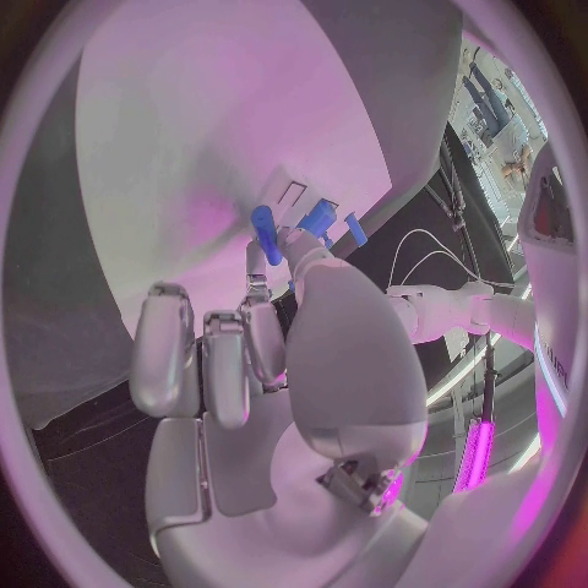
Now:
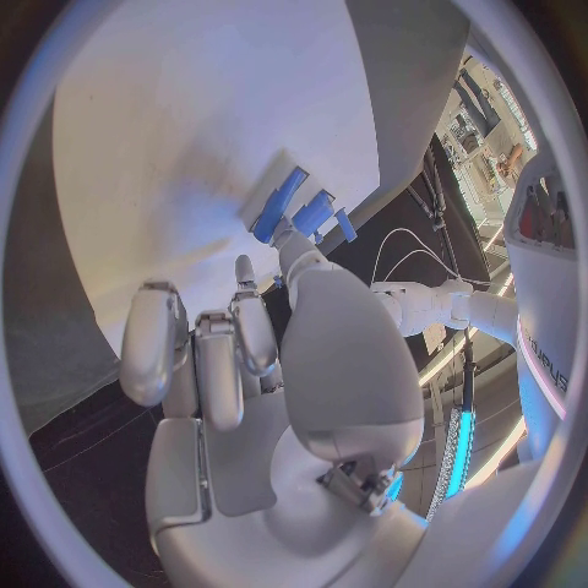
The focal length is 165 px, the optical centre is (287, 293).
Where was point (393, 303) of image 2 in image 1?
[408, 306]
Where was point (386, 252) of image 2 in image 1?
[403, 255]
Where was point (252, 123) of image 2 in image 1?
[248, 146]
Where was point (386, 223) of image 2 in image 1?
[404, 224]
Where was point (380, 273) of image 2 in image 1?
[397, 276]
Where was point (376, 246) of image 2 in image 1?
[394, 249]
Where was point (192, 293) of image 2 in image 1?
[206, 298]
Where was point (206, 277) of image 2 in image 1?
[220, 280]
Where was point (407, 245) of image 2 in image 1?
[425, 247]
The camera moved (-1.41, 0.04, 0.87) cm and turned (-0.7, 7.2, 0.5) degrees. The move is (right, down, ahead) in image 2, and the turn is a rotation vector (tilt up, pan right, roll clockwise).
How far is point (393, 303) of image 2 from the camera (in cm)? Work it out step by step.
Same point in image 1: (408, 306)
Lens distortion: too large to triangulate
Depth ≈ 31.0 cm
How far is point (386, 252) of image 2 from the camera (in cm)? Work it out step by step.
Same point in image 1: (403, 255)
Lens distortion: too large to triangulate
Depth ≈ 62.3 cm
